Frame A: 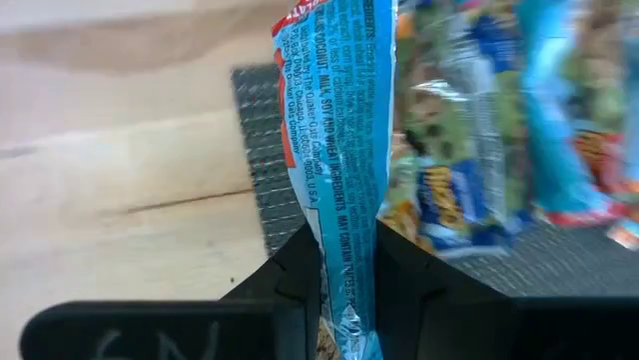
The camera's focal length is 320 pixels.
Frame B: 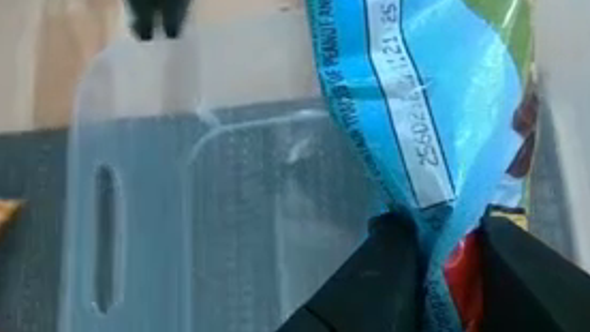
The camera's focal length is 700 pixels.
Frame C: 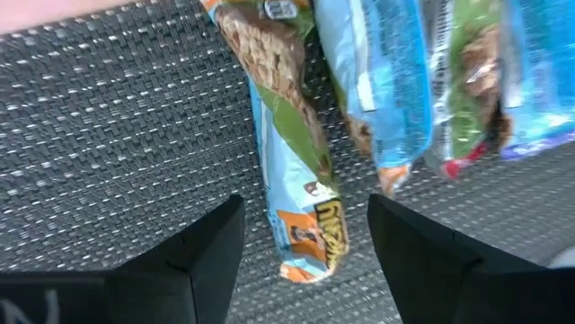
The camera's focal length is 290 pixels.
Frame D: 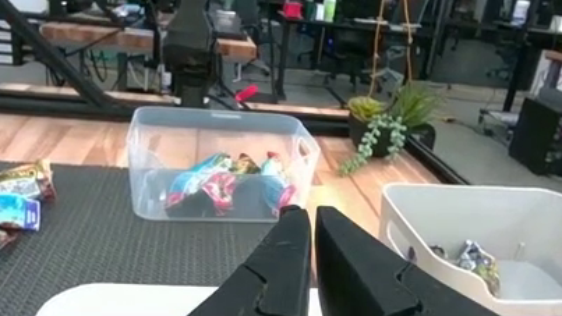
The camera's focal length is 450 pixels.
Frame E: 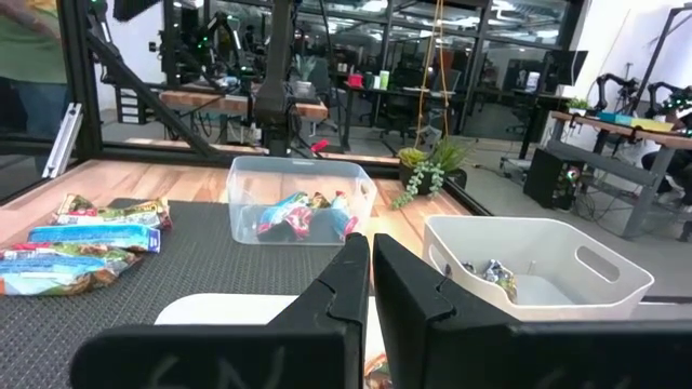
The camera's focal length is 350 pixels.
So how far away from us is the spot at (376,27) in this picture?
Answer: About 153.9 inches
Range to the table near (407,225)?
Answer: About 22.6 inches
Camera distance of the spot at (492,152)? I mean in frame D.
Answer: About 136.5 inches
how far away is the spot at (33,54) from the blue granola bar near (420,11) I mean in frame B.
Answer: About 12.6 inches
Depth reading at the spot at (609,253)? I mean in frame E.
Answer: About 14.9 inches
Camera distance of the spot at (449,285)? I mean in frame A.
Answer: About 2.4 inches
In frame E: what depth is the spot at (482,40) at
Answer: About 157.9 inches
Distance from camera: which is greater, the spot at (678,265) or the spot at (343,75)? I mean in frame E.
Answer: The spot at (343,75)
